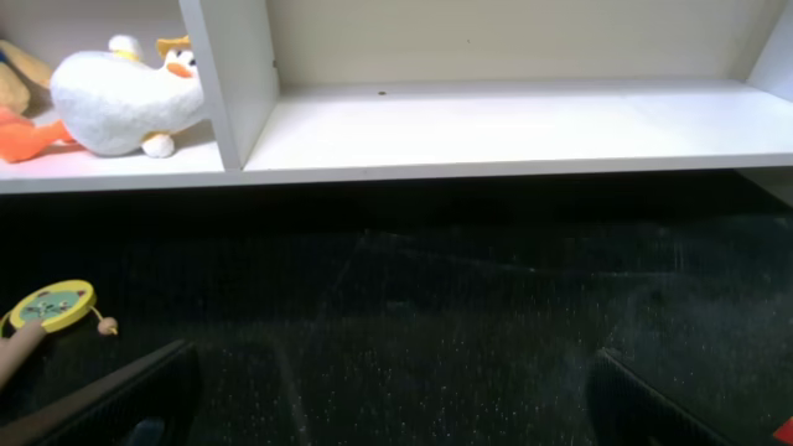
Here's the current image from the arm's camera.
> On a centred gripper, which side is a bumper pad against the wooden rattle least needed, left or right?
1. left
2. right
2.
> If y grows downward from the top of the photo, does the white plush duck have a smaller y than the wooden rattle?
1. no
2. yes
2.
